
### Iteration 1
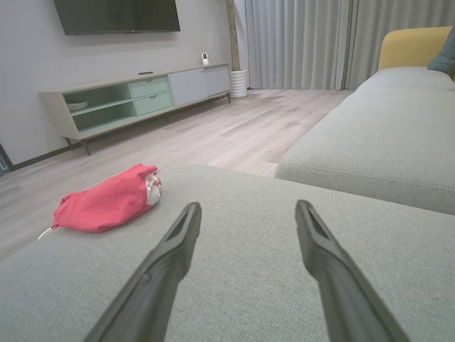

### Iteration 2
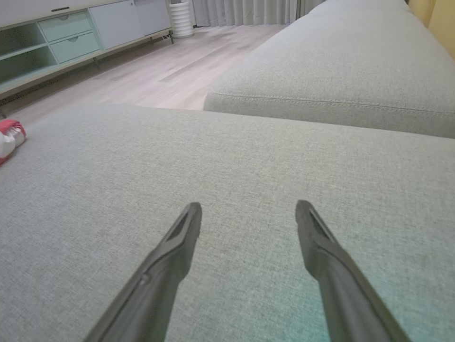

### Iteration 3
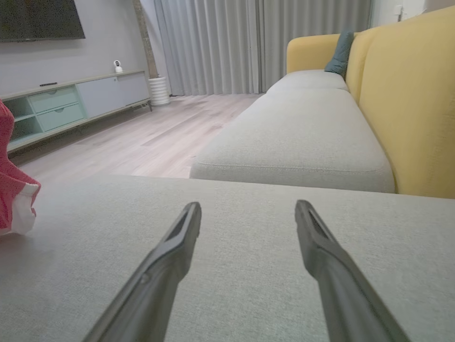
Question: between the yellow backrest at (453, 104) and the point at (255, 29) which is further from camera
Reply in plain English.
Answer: Of the two, the yellow backrest at (453, 104) and the point at (255, 29), the farther is the point at (255, 29).

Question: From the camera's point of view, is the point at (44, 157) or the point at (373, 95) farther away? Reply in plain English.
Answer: Checking the point at (373, 95) against the point at (44, 157), the farther from the camera turns out to be the point at (44, 157).

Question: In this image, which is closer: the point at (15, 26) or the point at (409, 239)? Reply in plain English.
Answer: Measured from the camera, the closer of the point at (15, 26) and the point at (409, 239) is the point at (409, 239).

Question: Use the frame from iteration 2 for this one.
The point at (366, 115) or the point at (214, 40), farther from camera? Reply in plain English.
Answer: Between the point at (366, 115) and the point at (214, 40), the object deeper in the scene is the point at (214, 40).

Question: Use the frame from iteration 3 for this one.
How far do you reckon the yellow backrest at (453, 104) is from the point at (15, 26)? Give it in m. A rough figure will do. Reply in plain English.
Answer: From the yellow backrest at (453, 104) to the point at (15, 26) it is 3.0 m.

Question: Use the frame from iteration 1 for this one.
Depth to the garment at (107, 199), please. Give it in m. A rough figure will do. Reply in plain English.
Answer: From where the picture was taken, the garment at (107, 199) is about 0.4 m away.

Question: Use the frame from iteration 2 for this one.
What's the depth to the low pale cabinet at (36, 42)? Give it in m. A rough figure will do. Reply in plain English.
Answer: The low pale cabinet at (36, 42) sits 1.8 m from the camera.

